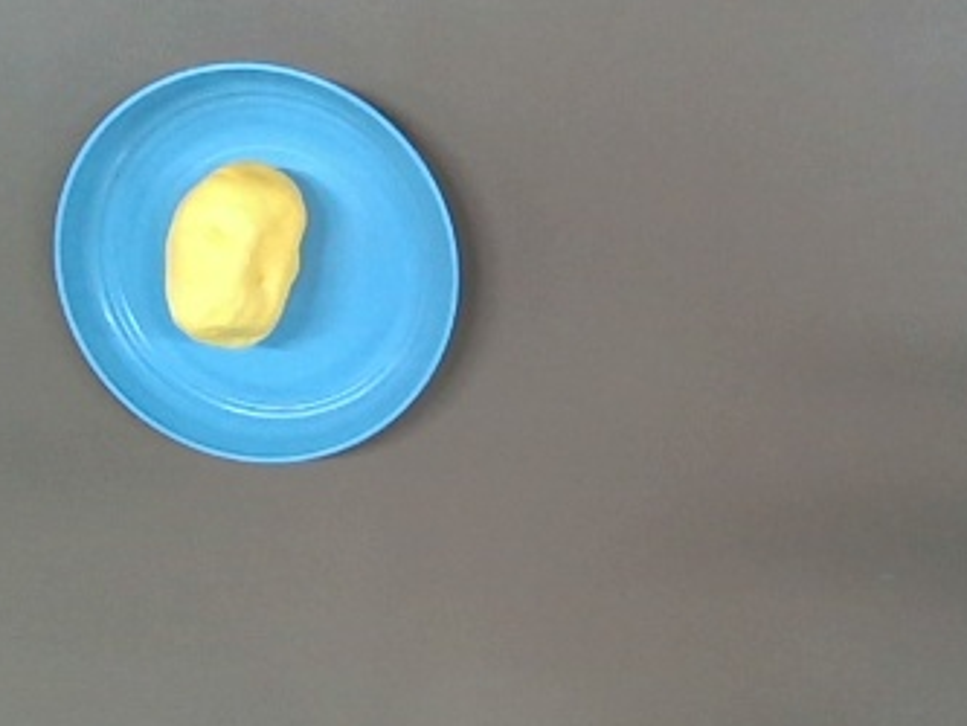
<question>For a two-finger grasp, how wide is the plate at 352,349?</question>
<answer>200 millimetres</answer>
